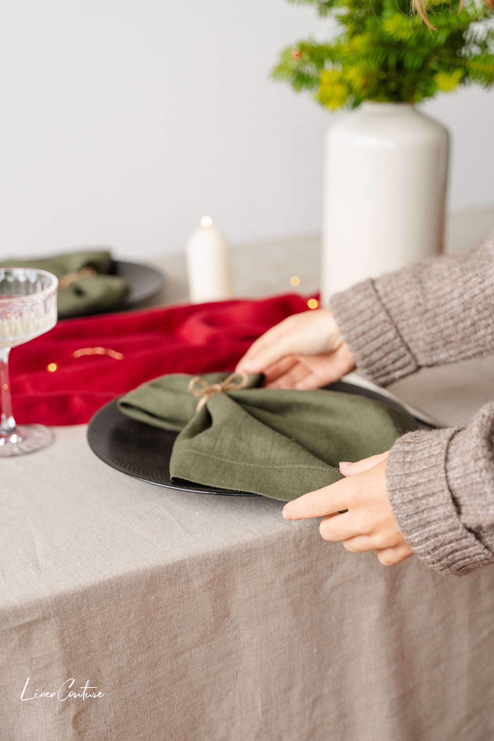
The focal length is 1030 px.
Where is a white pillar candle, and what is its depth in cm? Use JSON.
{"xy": [208, 264], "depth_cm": 132.5}
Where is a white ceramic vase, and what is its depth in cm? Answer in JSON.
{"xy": [382, 193], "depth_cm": 117.8}
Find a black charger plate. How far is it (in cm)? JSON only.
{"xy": [158, 443], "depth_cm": 95.2}
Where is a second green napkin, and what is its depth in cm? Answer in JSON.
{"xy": [265, 433], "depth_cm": 90.5}
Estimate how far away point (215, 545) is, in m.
0.845
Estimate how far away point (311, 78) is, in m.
1.277
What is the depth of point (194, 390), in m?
0.993
